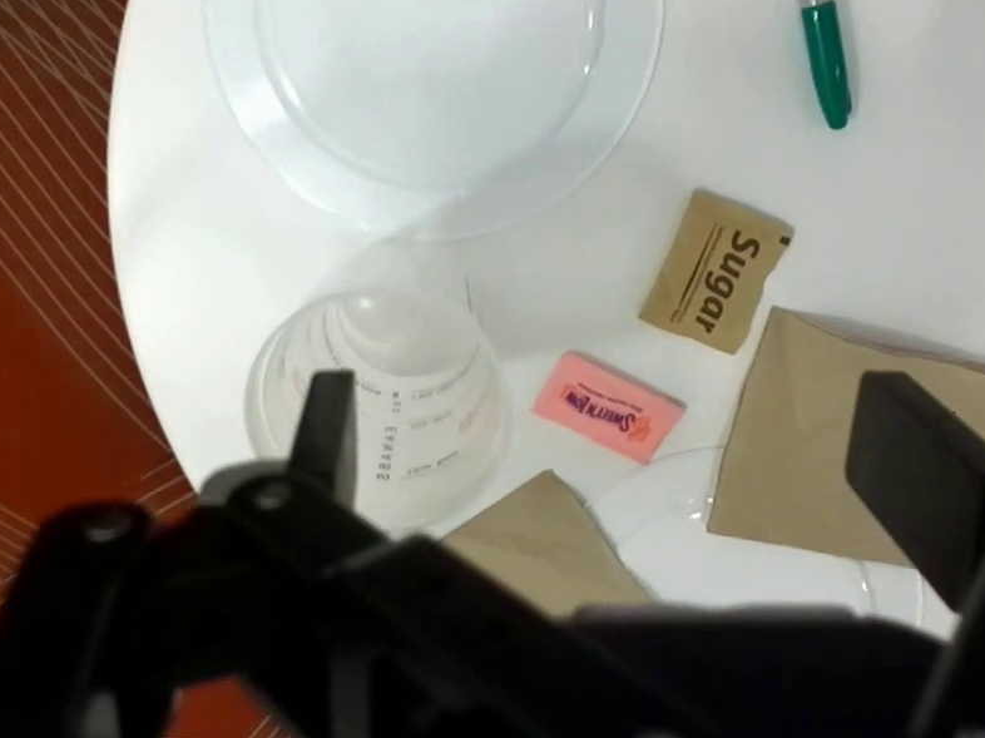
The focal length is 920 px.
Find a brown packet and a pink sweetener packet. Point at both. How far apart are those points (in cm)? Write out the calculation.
Brown packet: at (721, 271), depth ≈ 40.0 cm
Pink sweetener packet: at (609, 406), depth ≈ 42.5 cm
Gap in the image plane ≈ 7.6 cm
Depth gap = 42.5 − 40.0 = 2.5 cm
Total distance = √(gap in the image plane² + depth gap²) = √(7.6² + 2.5²) = 8.0 cm
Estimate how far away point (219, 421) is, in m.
0.445
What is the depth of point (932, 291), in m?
0.400
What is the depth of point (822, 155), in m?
0.385
